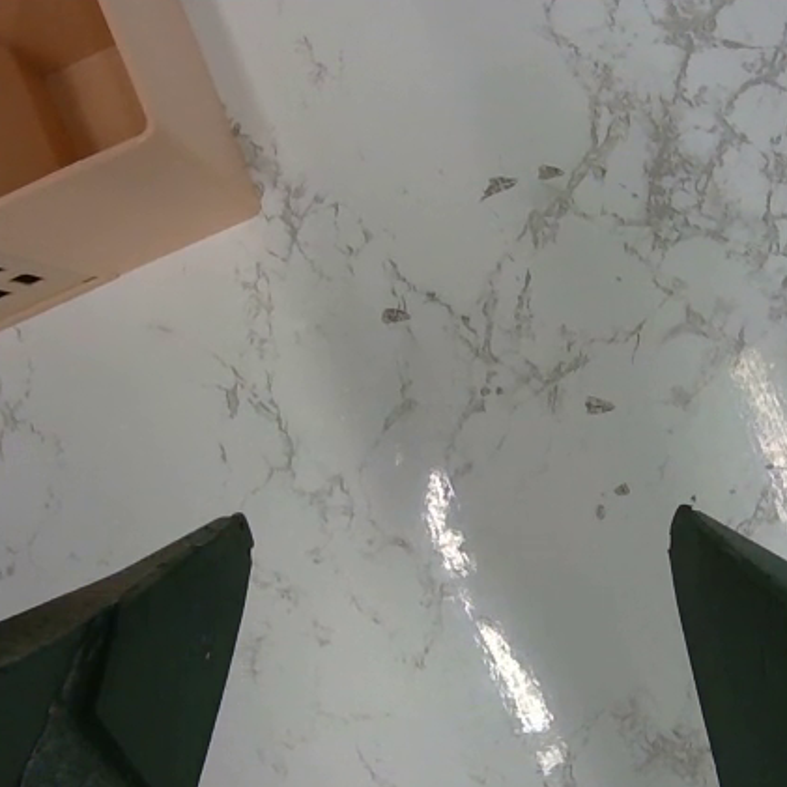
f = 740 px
### I need to center on the peach plastic organiser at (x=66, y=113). Shift left or right?
left

### Quick one: depth of the peach plastic organiser? (in millimetres) Digits only.
282

